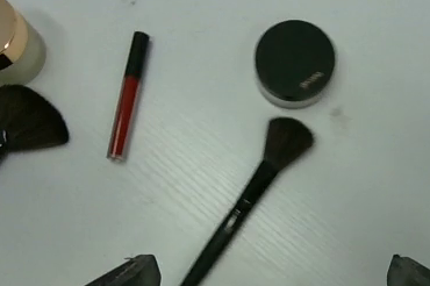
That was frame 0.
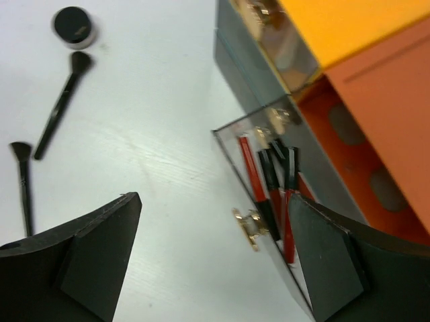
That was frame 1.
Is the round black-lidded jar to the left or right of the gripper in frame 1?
Left

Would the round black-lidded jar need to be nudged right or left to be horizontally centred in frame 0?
Left

